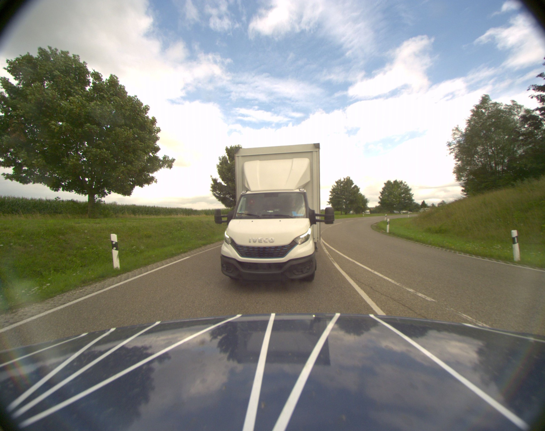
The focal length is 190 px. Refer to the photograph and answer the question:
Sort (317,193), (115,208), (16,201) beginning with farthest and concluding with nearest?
(115,208)
(16,201)
(317,193)

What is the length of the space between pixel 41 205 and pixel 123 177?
13658 millimetres

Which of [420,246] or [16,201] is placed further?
[16,201]

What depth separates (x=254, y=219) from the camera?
4.50 meters

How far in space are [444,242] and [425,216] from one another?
37.6 feet

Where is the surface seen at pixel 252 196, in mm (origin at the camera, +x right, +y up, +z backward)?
(-537, 534, -4917)

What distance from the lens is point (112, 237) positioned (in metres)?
8.15

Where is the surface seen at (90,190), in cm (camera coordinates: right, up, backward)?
(-1303, 192, -1364)

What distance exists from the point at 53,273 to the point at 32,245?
145cm

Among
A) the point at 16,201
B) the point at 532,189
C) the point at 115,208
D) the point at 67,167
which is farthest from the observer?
the point at 115,208

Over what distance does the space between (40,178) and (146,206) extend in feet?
57.1

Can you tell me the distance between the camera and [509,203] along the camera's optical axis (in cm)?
1231

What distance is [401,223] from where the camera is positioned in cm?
2619

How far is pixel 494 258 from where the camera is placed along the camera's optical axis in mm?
7128

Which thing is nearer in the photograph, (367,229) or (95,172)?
(95,172)

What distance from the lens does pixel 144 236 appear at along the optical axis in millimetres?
9299

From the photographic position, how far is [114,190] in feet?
43.8

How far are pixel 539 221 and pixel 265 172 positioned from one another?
1423 centimetres

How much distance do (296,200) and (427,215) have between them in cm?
2109

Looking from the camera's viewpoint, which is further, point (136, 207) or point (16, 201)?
point (136, 207)

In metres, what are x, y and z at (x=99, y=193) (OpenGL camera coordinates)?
(-12.35, 1.72, -13.55)

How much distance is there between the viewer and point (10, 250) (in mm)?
5301

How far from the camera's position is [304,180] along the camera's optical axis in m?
5.34
